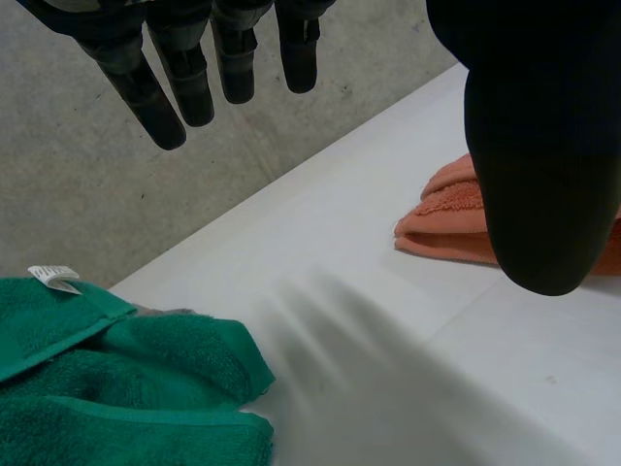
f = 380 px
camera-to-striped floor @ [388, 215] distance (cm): Not in view.
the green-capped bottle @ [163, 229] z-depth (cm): No green-capped bottle in this image.
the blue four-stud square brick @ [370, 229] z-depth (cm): Not in view.
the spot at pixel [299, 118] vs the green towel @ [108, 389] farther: spot at pixel [299, 118]
